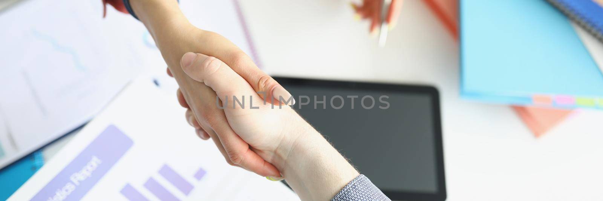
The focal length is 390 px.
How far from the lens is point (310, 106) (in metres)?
0.76

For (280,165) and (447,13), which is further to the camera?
(447,13)

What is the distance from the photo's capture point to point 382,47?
826 millimetres

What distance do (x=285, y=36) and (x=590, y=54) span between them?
1.89ft

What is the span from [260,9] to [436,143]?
46 cm

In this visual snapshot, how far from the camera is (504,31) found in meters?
0.74

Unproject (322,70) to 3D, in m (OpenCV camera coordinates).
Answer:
(0.04, -0.06, 0.80)

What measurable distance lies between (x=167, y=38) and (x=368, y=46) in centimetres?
42

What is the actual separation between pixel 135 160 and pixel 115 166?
0.03 meters

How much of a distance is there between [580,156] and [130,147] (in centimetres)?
82

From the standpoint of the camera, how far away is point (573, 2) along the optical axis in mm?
727

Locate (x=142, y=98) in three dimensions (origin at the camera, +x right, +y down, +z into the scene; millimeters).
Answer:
(-245, -3, 599)

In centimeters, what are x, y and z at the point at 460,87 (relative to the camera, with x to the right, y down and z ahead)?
(30, -2, 73)

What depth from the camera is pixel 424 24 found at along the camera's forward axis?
852 millimetres

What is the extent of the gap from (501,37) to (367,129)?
0.31 meters

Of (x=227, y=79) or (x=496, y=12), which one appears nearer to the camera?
(x=227, y=79)

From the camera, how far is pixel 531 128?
77 cm

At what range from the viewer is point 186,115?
2.00ft

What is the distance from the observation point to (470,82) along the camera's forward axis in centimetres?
70

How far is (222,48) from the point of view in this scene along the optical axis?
0.55 meters
